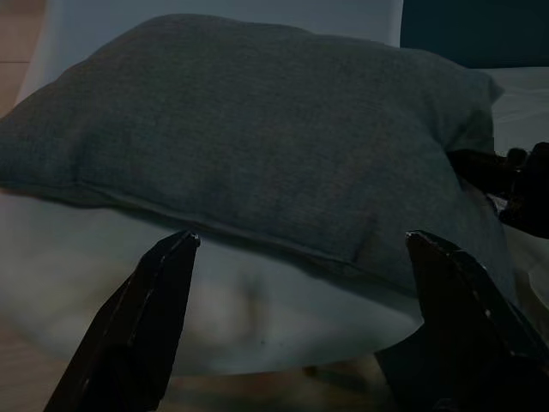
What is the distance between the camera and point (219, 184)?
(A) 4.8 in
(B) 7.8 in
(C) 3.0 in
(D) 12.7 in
B
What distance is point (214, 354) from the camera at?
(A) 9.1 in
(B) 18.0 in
A
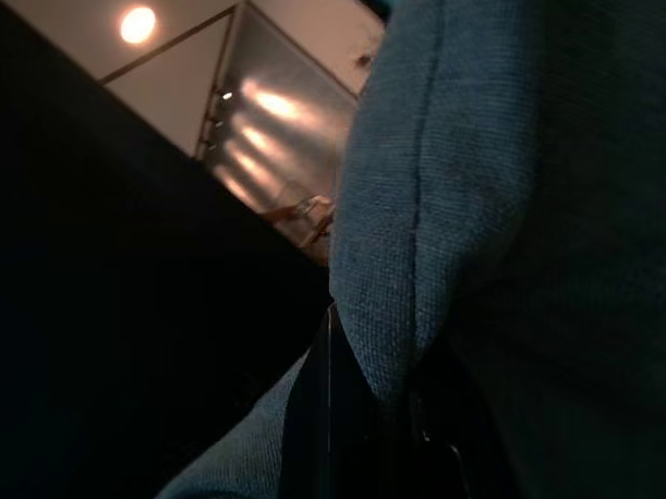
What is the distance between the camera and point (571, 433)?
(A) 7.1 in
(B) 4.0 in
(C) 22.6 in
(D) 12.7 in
B
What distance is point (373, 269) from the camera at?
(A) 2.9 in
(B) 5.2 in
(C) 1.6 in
A
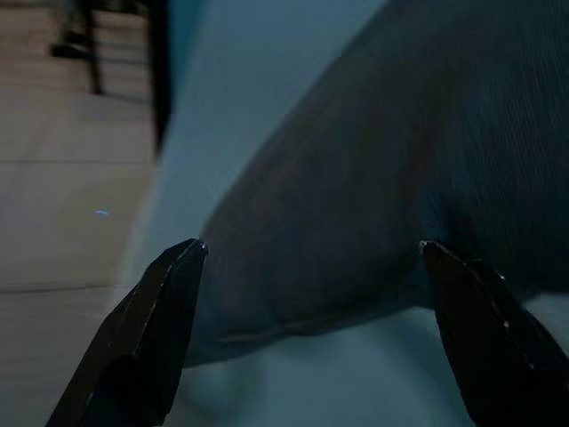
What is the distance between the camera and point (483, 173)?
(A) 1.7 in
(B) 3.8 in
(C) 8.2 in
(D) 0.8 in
B
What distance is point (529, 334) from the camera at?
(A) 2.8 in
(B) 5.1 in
A
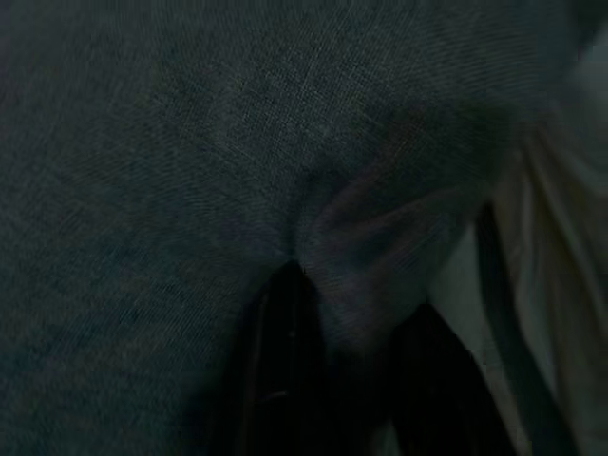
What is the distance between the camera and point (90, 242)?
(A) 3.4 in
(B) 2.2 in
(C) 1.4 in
A
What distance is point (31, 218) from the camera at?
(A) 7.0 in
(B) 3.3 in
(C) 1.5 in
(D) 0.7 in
B
